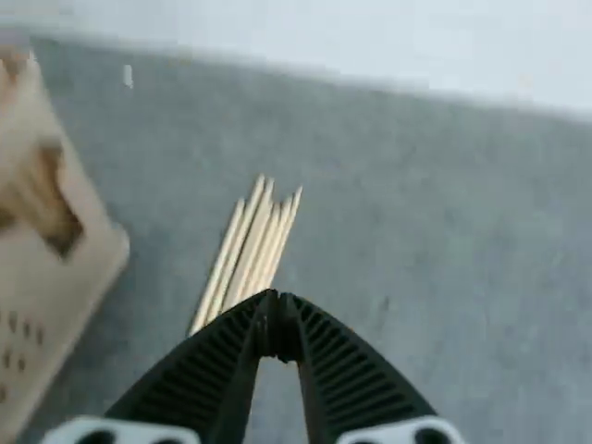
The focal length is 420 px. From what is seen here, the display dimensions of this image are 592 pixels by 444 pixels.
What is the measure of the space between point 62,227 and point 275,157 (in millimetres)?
179

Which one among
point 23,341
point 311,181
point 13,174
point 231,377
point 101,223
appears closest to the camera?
point 231,377

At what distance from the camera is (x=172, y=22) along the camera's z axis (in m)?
0.37

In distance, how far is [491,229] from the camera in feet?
1.11

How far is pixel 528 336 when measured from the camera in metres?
0.29

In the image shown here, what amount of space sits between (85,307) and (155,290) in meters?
0.04

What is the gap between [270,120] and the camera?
367 millimetres

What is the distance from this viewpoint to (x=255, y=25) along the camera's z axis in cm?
36.2

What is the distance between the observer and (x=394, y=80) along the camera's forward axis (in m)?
0.40

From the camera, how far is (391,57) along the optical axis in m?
0.38

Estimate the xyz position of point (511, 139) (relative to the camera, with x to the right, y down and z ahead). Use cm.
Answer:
(19.2, -7.9, 39.5)

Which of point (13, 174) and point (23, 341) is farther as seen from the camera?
point (23, 341)

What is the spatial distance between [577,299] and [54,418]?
355mm

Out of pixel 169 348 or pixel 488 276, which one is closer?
pixel 169 348

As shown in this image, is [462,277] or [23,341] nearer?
[23,341]

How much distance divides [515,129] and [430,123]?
0.09 metres

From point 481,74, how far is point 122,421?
1.332ft

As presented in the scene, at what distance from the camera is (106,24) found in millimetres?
372

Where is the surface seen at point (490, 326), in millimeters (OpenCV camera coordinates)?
(128, 72, 292)

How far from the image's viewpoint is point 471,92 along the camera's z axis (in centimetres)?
40.4

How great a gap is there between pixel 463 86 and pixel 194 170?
26.4 centimetres

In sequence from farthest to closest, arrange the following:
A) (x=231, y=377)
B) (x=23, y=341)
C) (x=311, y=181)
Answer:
(x=311, y=181), (x=23, y=341), (x=231, y=377)

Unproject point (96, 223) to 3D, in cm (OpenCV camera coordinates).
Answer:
(-11.8, 0.1, 23.5)
